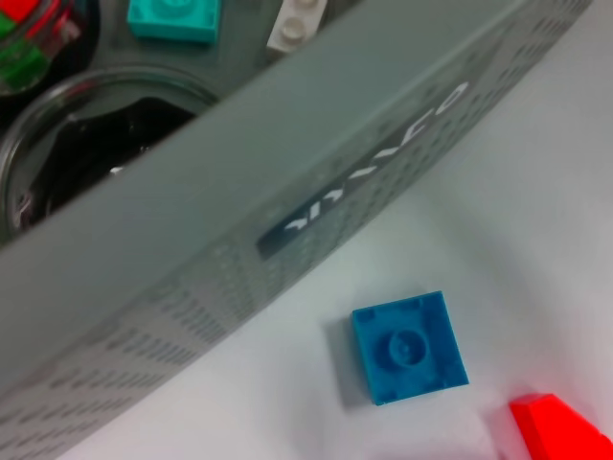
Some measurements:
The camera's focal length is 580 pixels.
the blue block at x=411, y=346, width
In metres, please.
0.032 metres
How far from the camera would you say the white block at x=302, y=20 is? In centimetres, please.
21.5 centimetres
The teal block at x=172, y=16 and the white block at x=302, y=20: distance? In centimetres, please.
4.7 centimetres
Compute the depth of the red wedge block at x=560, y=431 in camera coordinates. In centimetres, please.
18.5 centimetres
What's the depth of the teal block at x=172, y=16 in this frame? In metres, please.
0.215 metres
